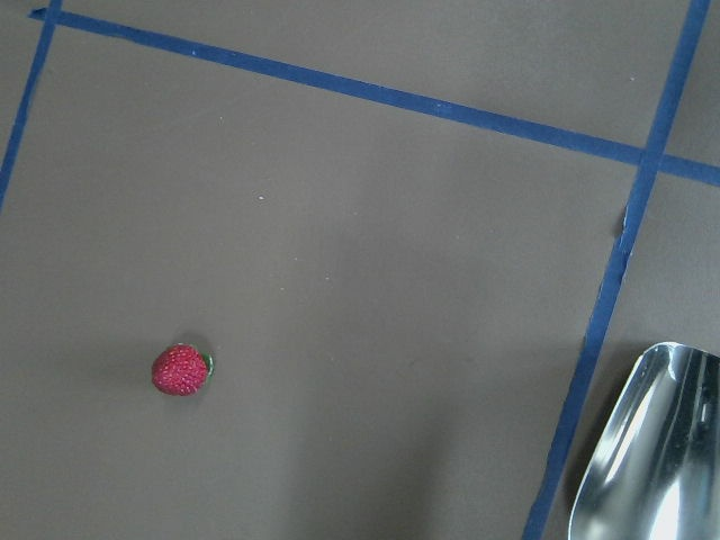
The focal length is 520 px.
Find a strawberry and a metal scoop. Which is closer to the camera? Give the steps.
Strawberry: at (181, 370), depth ≈ 31.0 cm
Metal scoop: at (650, 483), depth ≈ 26.9 cm
Compare the depths: 26.9 < 31.0
Closer: metal scoop
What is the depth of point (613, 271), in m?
0.291
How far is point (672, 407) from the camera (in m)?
0.272
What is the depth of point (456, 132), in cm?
30.9
